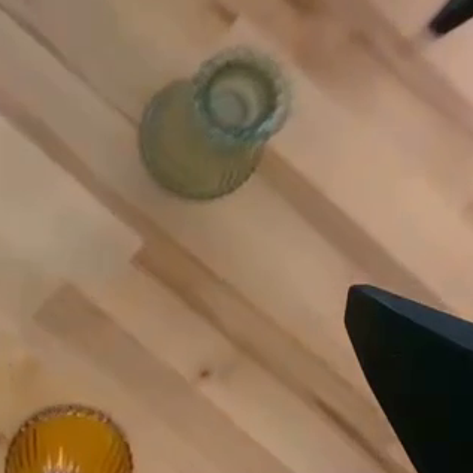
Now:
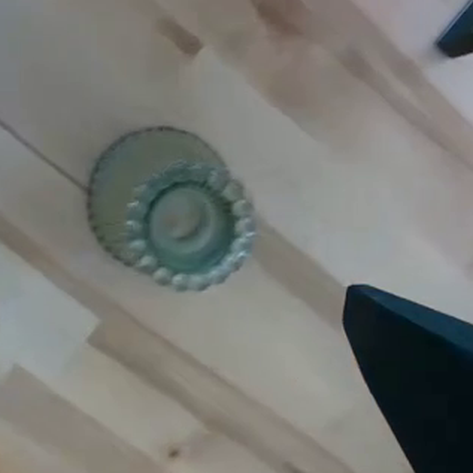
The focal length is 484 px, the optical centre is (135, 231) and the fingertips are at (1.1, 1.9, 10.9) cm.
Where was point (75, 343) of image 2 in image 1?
[119, 263]
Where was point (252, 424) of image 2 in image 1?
[276, 350]
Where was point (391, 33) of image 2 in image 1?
[392, 19]
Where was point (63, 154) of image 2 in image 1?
[122, 98]
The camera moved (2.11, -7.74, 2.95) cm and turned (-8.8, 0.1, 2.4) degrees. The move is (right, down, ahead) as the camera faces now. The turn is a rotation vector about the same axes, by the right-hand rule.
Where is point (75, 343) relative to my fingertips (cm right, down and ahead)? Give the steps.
Same point in image 1: (119, 263)
Lens distortion: small
With the camera's turn undone = (119, 263) rotated by (8.8, -0.1, -2.4) degrees = (118, 189)
Parallax in y = 189 - 343 = -154 px
Pixels from centre = 189 - 231 = -42 px
Depth = (focal length * move down - pixels from centre * move ahead) / parallax = (484 * (-7.74) - (-42) * 2.95) / (-154) = (-3746.16 - (-123.9)) / (-154) = -3622.26 / (-154) = 23.5 cm
Right of the camera = (x - centre x) * depth / focal length = (75 - 135) * 23.5 / 484 = -2.9 cm
Down from the camera = (y - centre y) * depth / focal length = (343 - 231) * 23.5 / 484 = 5.4 cm
From the fingertips = (right, down, depth) - fingertips = (-2.9, 5.4, 23.5) - (1.1, 1.9, 10.9) = (-4.0, 3.5, 12.6) cm
Between the fingers? no
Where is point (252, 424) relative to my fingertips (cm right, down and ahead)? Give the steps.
Same point in image 1: (276, 350)
Lens distortion: small
With the camera's turn undone = (276, 350) rotated by (8.8, -0.1, -2.4) degrees = (275, 268)
Parallax in y = 268 - 424 = -156 px
Pixels from centre = 268 - 231 = 37 px
Depth = (focal length * move down - pixels from centre * move ahead) / parallax = (484 * (-7.74) - 37 * 2.95) / (-156) = (-3746.16 - 109.15) / (-156) = -3855.31 / (-156) = 24.7 cm
Right of the camera = (x - centre x) * depth / focal length = (252 - 135) * 24.7 / 484 = 6.0 cm
Down from the camera = (y - centre y) * depth / focal length = (424 - 231) * 24.7 / 484 = 9.8 cm
From the fingertips = (right, down, depth) - fingertips = (6.0, 9.8, 24.7) - (1.1, 1.9, 10.9) = (4.9, 7.9, 13.8) cm
Between the fingers? no
